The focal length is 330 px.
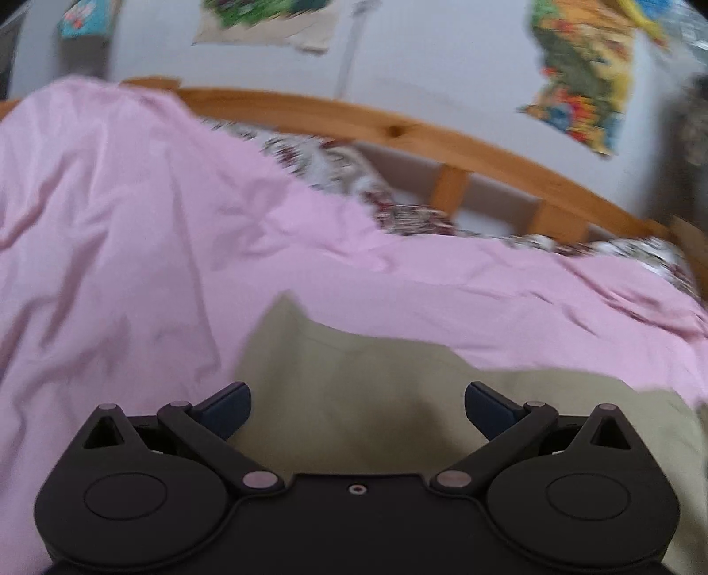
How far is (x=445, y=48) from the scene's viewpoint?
43.3cm

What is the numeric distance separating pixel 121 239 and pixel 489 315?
0.330 meters

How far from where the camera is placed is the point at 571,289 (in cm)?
38.9

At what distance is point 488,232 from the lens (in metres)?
0.560

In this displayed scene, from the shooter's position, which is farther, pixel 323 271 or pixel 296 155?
pixel 296 155

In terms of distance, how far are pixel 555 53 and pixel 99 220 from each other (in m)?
0.716

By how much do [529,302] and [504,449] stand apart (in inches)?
12.44

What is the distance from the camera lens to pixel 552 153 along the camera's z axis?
516 mm

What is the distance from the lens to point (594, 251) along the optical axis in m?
0.450

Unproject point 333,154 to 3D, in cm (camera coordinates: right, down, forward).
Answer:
(-4.1, -21.8, 44.9)

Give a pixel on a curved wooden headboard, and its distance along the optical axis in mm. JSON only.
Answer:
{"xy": [443, 141], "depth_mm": 460}

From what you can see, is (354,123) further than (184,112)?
Yes

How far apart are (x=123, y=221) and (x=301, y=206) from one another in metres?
0.187

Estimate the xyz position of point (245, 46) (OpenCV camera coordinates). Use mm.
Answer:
(-199, -443, 421)

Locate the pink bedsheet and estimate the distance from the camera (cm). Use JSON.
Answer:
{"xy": [132, 247], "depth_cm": 19.6}

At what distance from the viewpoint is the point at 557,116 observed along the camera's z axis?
479 mm

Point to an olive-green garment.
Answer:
(354, 381)

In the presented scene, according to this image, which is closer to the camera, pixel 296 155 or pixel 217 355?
pixel 217 355

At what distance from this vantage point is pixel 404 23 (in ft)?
1.348

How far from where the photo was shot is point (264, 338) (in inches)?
9.24
